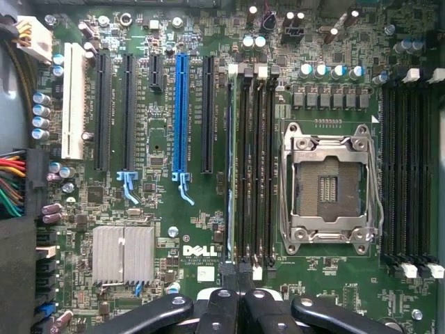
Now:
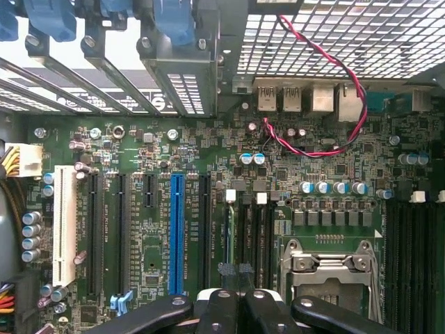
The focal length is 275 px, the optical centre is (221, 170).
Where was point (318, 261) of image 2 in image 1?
[318, 142]
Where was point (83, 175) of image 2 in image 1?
[91, 54]
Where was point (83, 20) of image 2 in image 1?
out of view
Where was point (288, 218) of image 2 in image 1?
[288, 103]
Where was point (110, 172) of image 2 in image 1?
[117, 58]
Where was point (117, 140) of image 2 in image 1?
[125, 27]
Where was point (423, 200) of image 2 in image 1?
[418, 76]
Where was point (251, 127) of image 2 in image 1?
[252, 11]
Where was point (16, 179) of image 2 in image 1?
[27, 56]
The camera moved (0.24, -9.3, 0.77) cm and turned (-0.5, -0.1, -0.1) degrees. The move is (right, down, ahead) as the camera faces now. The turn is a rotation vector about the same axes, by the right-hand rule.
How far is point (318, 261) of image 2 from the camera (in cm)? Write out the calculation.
In image 1: (318, 142)
Lens distortion: small
Corrected for the turn = (318, 142) rotated by (0.5, 0.1, 0.1) degrees = (319, 140)
Parallax in y = 140 - 261 = -121 px
Pixels from centre = 140 - 170 = -30 px
Depth = (focal length * move down - pixels from centre * move ahead) / parallax = (275 * (-9.3) - (-30) * 0.77) / (-121) = (-2557.5 - (-23.1)) / (-121) = -2534.4 / (-121) = 20.9 cm
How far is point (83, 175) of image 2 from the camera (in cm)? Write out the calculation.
In image 1: (91, 54)
Lens distortion: small
Corrected for the turn = (91, 54) rotated by (0.5, 0.1, 0.1) degrees = (91, 51)
Parallax in y = 51 - 175 = -124 px
Pixels from centre = 51 - 170 = -119 px
Depth = (focal length * move down - pixels from centre * move ahead) / parallax = (275 * (-9.3) - (-119) * 0.77) / (-124) = (-2557.5 - (-91.63)) / (-124) = -2465.87 / (-124) = 19.9 cm
